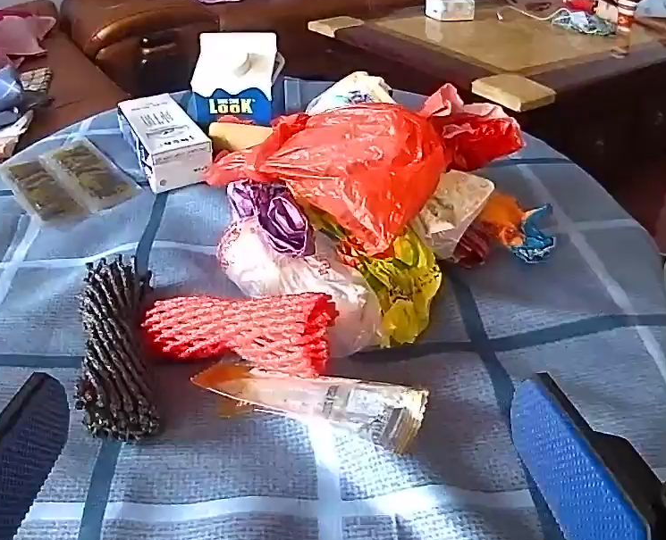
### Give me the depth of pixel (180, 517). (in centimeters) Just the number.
22.0

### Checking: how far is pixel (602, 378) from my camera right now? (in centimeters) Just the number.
28.0

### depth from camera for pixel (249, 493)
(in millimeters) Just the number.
231

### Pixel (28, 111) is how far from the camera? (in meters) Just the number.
1.059

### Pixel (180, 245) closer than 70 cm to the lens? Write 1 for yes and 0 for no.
1

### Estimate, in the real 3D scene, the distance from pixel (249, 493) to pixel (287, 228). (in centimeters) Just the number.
12.9

